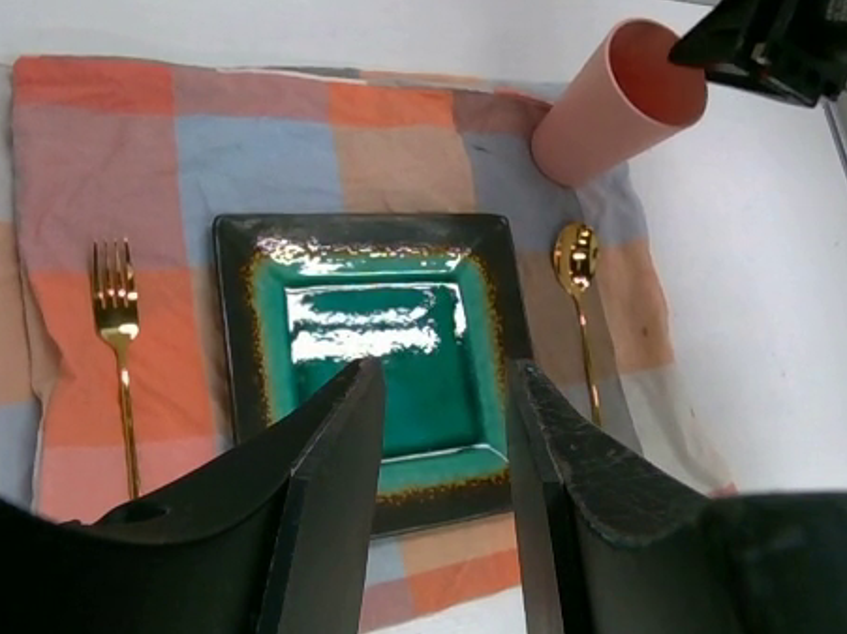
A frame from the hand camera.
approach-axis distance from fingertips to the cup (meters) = 0.328
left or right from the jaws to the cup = right
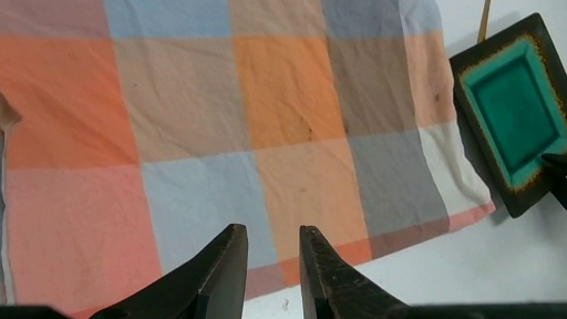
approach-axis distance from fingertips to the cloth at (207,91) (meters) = 0.220
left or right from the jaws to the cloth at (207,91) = left
